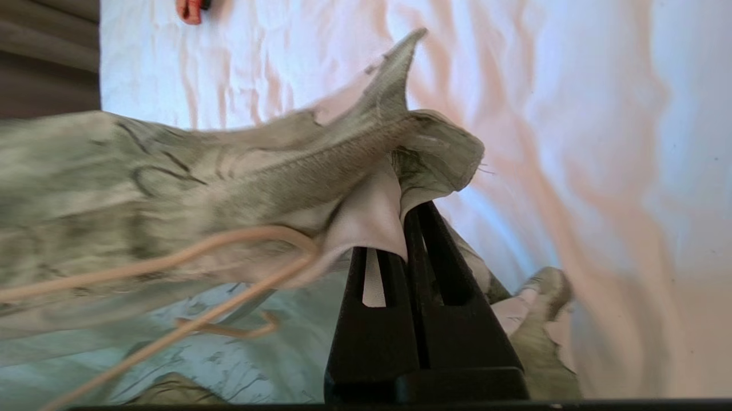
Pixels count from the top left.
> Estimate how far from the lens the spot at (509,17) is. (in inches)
~10 in.
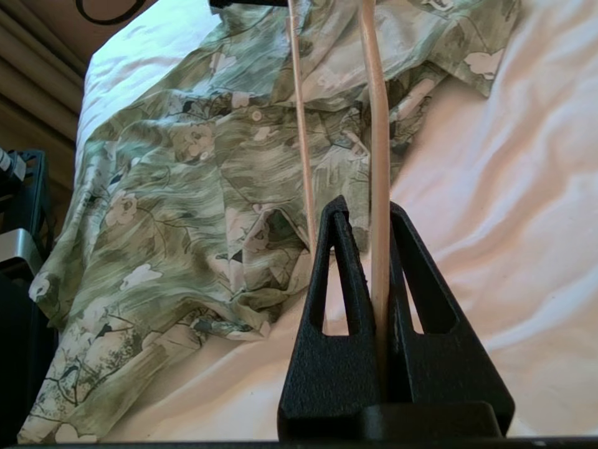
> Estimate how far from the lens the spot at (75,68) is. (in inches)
~56 in.
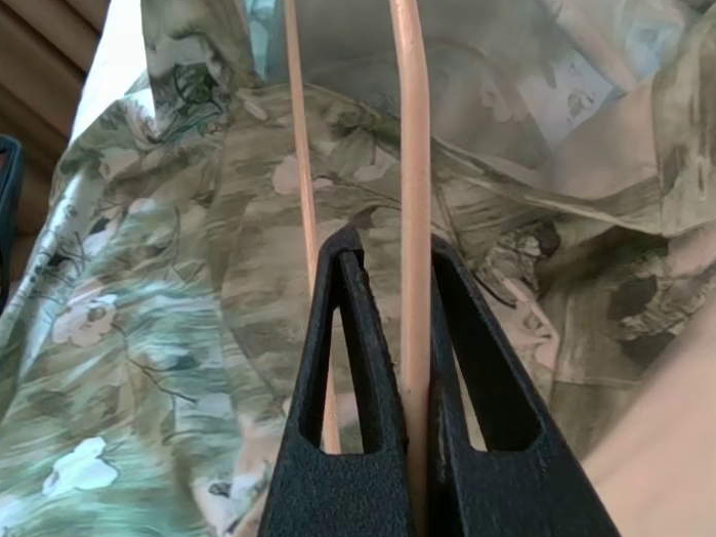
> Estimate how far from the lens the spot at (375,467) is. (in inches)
~3 in.
